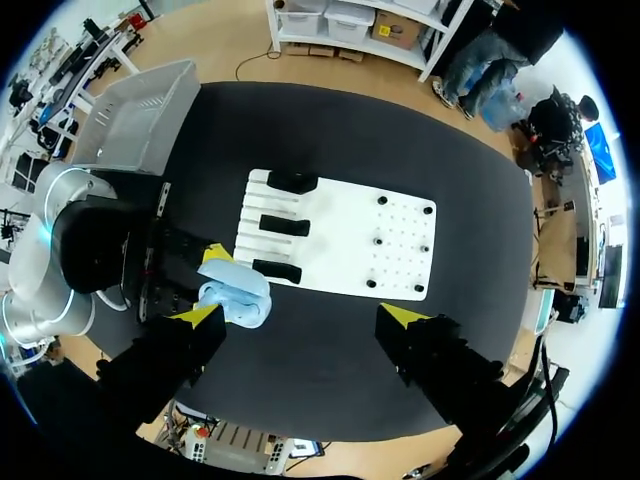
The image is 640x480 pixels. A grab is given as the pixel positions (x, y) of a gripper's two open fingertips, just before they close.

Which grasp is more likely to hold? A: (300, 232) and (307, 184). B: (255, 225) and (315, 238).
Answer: B

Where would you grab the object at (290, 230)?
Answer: [[282, 242], [288, 212]]

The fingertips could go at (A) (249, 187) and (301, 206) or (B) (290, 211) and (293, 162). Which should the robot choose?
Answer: B

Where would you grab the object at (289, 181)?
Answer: [[290, 202], [295, 170]]

